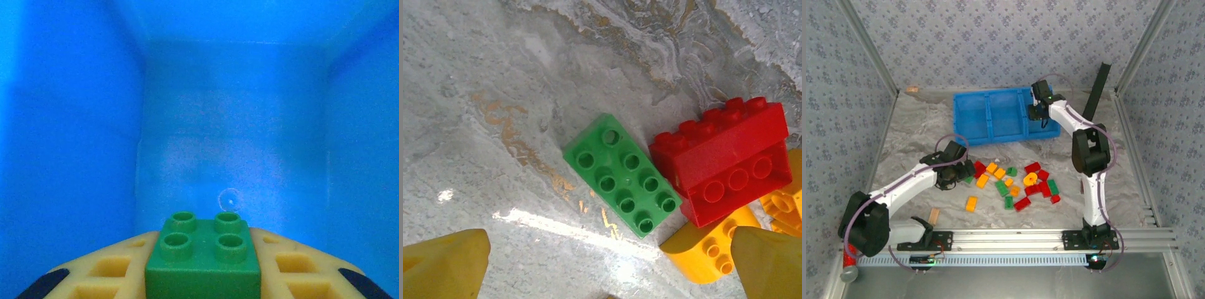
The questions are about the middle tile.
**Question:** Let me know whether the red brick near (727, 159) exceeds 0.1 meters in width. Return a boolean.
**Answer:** False

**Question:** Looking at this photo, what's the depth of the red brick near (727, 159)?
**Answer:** 0.120 meters

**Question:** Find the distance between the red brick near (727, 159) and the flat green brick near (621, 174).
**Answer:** 0.053 meters

